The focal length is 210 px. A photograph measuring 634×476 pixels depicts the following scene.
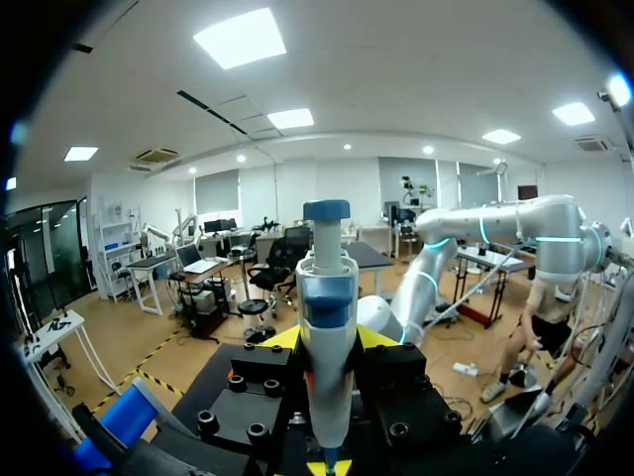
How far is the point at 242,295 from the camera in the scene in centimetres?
304.0

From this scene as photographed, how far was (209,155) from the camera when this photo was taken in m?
3.393

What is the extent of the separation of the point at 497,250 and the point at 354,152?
361.0cm

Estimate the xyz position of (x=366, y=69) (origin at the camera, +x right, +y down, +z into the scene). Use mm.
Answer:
(371, -1719, 1461)

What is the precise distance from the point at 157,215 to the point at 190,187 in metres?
1.646

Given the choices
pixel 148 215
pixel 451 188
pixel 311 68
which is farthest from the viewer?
pixel 451 188

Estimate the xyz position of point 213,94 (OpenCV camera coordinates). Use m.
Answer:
(-1.226, -1.652, 1.561)

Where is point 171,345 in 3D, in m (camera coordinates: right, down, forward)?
(-1.685, 1.054, 1.634)

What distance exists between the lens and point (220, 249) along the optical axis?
15.875ft

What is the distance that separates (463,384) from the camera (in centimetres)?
109.3

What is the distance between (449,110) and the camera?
2080 mm

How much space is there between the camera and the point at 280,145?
367.3 centimetres

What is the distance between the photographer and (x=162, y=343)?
5.340 feet

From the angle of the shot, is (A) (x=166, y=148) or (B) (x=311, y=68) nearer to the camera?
(B) (x=311, y=68)

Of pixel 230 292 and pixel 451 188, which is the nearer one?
pixel 230 292

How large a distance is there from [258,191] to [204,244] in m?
1.973

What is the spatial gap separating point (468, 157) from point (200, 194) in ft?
24.341

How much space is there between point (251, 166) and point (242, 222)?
61.04 inches

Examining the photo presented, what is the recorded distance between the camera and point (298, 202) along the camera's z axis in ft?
16.496

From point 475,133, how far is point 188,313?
516.1 cm

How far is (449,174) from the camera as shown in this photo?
16.057ft

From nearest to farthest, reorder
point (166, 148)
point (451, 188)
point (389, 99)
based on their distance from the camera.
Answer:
point (389, 99), point (166, 148), point (451, 188)
